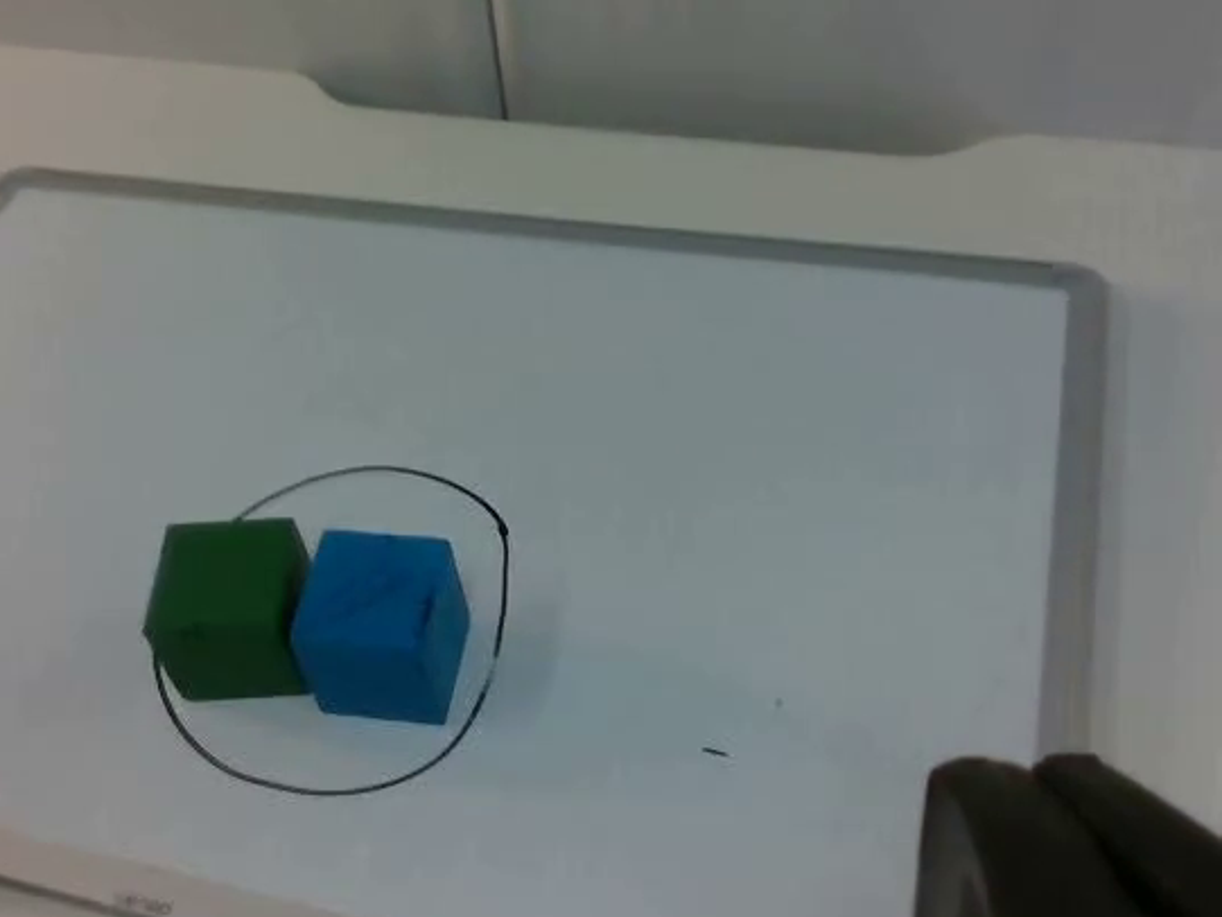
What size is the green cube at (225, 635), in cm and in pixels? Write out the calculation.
Actual span ≈ 6.8 cm
Edges: (225, 522), (225, 699)
Apparent span = 699 - 522 = 177 px
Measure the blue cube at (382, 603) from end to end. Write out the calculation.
Actual span ≈ 6.9 cm
Edges: (371, 717), (390, 535)
Apparent span = √((390 - 371)² + (717 - 535)²) = 183 px
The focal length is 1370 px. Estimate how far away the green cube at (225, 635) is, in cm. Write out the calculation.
Depth = focal length × actual span / apparent span = 1370 × 6.8 / 177 = 52.6 cm
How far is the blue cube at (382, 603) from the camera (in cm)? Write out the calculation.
Depth = focal length × actual span / apparent span = 1370 × 6.9 / 183 = 51.7 cm
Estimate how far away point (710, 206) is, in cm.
70.6
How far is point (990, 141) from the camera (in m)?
0.719
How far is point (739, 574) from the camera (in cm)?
53.8
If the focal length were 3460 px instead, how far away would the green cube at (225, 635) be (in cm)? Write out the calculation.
Depth = focal length × actual span / apparent span = 3460 × 6.8 / 177 = 132.9 cm
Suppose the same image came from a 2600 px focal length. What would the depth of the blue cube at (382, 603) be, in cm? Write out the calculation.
Depth = focal length × actual span / apparent span = 2600 × 6.9 / 183 = 98.0 cm
